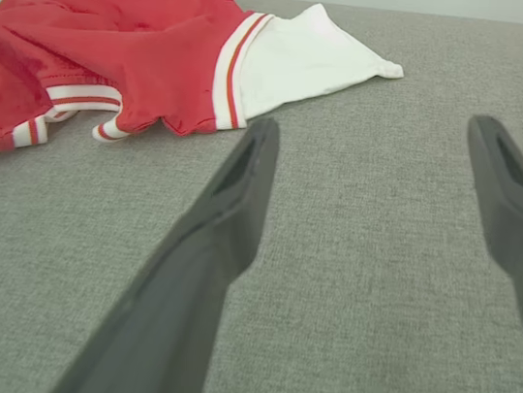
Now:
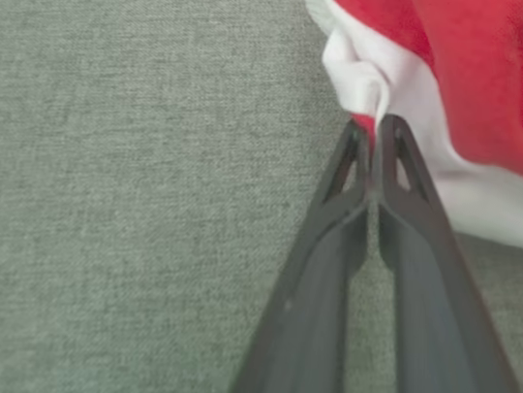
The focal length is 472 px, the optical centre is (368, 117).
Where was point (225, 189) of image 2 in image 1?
[481, 362]
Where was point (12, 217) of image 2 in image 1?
[344, 358]
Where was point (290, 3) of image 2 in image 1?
hidden
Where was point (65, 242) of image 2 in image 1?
[379, 383]
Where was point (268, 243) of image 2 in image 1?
out of view
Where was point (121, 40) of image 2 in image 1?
[399, 234]
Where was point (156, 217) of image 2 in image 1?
[437, 376]
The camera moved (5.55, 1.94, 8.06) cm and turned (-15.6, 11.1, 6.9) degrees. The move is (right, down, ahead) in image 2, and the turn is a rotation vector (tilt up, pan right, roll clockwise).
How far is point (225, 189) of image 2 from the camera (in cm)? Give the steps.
Same point in image 1: (481, 362)
Lens distortion: small
With the camera's turn undone = (481, 362) rotated by (15.6, -11.1, -6.9) degrees = (399, 203)
Shift in x = 399 - 225 = 174 px
Pixels from centre = 399 - 368 = 31 px
Depth = (focal length * move right - pixels from centre * move ahead) / shift = (472 * 5.55 - 31 * 8.06) / 174 = (2619.6 - 249.86) / 174 = 2369.74 / 174 = 13.6 cm
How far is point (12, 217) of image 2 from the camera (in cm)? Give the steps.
Same point in image 1: (344, 358)
Lens distortion: too large to triangulate
Depth by eye: about 12.2 cm
